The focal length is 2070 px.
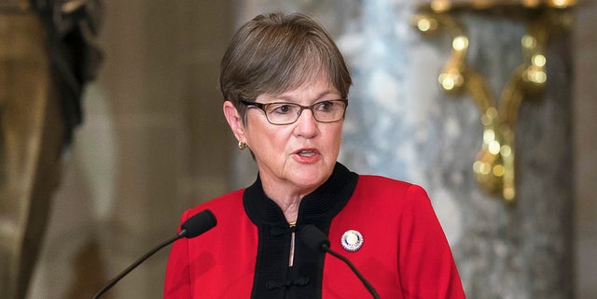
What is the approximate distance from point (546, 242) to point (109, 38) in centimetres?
217

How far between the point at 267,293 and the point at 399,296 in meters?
0.38

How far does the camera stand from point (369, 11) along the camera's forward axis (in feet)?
30.1

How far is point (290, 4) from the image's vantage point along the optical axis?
30.9 feet

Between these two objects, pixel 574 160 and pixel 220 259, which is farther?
pixel 574 160

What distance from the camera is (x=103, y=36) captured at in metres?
8.98

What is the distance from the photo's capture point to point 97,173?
9047 mm

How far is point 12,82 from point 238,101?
10.1 feet

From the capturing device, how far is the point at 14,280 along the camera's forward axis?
8.34 meters

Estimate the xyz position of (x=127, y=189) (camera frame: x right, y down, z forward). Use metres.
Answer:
(-0.77, 0.18, 9.27)

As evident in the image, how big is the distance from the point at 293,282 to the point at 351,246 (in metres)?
0.18

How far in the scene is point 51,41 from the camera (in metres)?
8.53

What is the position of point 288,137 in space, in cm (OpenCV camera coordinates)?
(-2, -3, 525)

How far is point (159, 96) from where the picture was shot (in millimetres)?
9508

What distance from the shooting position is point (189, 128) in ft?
31.6

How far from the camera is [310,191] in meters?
5.58

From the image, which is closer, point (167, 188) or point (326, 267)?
point (326, 267)

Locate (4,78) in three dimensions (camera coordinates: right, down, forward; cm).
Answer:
(-119, -29, 836)

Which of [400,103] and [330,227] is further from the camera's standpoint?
[400,103]

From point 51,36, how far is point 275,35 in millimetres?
3367

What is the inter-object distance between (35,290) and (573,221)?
2.48 m
